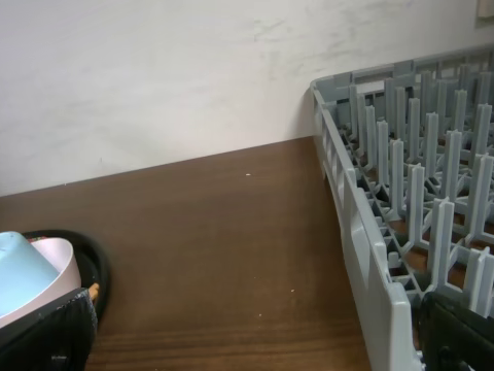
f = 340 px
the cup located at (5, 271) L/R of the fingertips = left
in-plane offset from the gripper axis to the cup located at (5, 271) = 9.6 in left; 5.6 in down
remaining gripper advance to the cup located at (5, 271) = 7.4 in
